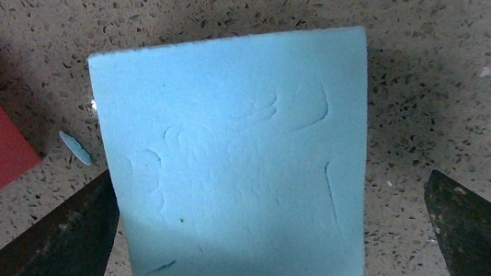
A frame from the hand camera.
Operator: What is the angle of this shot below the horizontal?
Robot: 75°.
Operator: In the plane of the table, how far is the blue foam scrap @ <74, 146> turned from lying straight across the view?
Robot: 50°.
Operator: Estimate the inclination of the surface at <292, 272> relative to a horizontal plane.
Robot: 1°.
